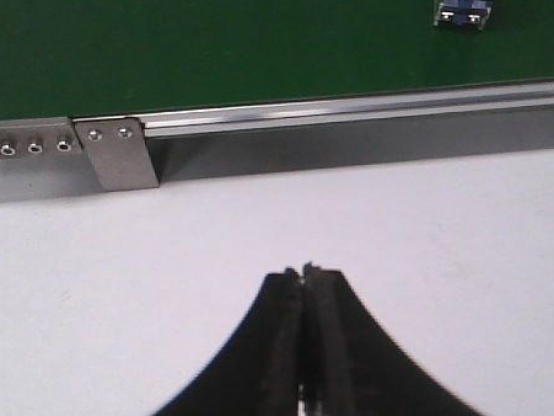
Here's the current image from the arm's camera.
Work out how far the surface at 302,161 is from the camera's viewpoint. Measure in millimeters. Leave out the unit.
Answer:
388
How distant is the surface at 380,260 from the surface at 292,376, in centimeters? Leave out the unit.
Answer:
26
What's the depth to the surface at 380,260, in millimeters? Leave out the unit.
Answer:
354
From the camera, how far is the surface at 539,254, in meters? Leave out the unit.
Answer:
0.36
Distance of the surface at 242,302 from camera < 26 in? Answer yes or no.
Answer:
yes
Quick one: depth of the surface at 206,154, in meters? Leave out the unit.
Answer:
0.39
